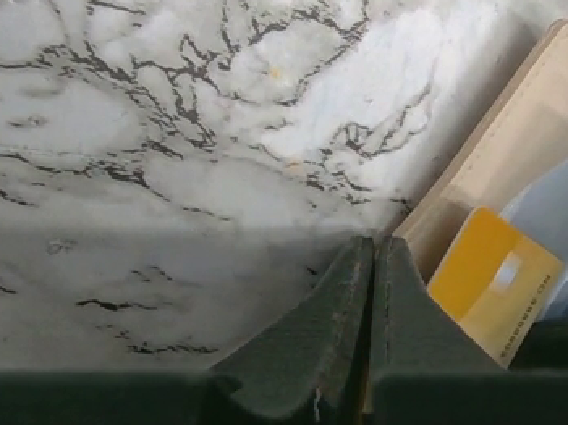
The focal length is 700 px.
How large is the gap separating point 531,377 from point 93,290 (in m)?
0.099

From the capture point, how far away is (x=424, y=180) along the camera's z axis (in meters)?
0.157

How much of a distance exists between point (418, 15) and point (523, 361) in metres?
0.098

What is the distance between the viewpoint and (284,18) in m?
0.125

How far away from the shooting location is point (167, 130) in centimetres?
12.0

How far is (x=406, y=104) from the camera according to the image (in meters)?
0.147

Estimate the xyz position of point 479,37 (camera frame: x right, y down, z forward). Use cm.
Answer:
(4.4, -4.0, 15.3)

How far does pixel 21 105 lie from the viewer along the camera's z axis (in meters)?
0.107

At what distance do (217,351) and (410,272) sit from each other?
45 millimetres

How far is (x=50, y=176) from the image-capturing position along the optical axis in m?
0.113

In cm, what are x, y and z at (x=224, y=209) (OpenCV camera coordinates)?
(-1.0, -0.1, 13.1)

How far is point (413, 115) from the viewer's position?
14.9 cm

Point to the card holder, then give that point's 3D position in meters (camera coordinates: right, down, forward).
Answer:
[528, 130], at (0.061, -0.020, 0.166)

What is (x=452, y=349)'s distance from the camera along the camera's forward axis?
8.4 centimetres

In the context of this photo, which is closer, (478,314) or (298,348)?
(298,348)

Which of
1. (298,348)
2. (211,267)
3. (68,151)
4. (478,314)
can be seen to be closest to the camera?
(298,348)

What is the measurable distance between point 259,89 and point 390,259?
38 millimetres

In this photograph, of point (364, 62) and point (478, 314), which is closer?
point (364, 62)
